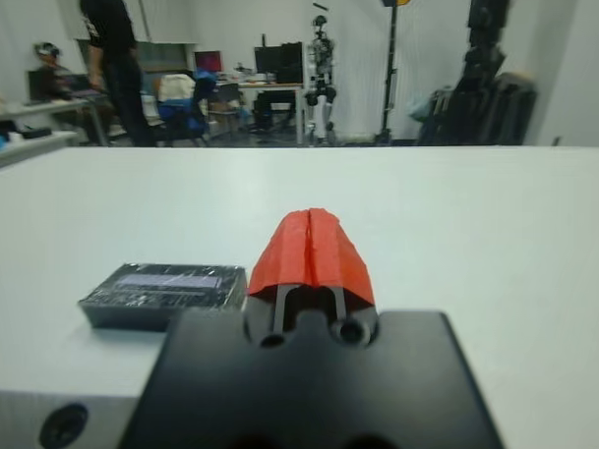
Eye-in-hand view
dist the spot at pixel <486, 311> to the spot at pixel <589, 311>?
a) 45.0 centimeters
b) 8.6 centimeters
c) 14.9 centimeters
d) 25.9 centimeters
b) 8.6 centimeters
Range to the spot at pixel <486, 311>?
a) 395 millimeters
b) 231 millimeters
b) 231 millimeters
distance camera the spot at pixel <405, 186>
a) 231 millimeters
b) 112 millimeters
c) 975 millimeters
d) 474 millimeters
d) 474 millimeters
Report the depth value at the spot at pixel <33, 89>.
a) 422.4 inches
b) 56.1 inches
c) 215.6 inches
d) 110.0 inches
d) 110.0 inches
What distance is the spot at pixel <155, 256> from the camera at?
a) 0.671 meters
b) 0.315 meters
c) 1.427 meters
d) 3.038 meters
b) 0.315 meters
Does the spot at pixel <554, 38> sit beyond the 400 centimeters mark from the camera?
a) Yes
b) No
b) No
